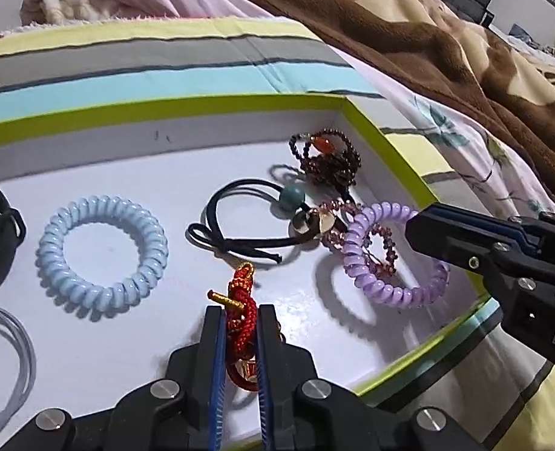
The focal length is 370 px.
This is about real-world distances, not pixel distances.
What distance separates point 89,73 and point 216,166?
0.416 feet

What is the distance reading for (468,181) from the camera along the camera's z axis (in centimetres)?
43.6

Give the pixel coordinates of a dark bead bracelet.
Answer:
(326, 160)

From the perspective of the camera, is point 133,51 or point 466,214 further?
point 133,51

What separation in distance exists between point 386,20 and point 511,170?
35.3 centimetres

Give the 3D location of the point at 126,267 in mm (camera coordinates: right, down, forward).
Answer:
(-62, 18, 143)

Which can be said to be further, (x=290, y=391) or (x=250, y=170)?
(x=250, y=170)

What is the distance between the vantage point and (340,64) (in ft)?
1.12

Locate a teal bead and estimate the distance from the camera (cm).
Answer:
[292,197], 18.5 cm

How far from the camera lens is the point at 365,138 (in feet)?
0.72

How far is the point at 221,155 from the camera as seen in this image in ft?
0.67

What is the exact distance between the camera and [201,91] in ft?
0.80

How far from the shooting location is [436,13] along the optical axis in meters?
0.71

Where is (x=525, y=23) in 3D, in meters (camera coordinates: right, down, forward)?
(1.645, -1.280, 1.751)

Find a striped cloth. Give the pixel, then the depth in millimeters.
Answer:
[66,82], 210 millimeters

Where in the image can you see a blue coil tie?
[102,257]

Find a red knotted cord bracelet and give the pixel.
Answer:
[241,299]

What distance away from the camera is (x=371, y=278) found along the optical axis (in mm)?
161

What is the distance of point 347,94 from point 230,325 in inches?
9.41

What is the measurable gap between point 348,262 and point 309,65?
0.709 feet

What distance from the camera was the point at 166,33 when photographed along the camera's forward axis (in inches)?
11.28
